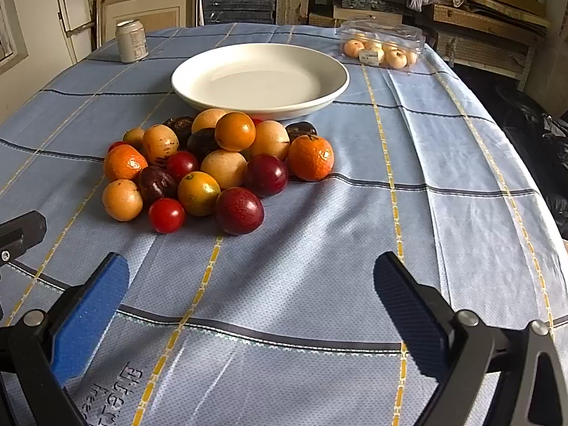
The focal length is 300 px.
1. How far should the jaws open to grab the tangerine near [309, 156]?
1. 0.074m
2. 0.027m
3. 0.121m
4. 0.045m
4.
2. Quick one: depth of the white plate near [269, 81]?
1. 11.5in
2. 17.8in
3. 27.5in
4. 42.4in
2.
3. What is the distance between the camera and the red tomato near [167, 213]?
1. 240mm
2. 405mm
1.
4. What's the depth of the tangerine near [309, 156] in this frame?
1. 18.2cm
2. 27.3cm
2.
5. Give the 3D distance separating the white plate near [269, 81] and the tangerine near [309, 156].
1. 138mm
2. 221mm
2.
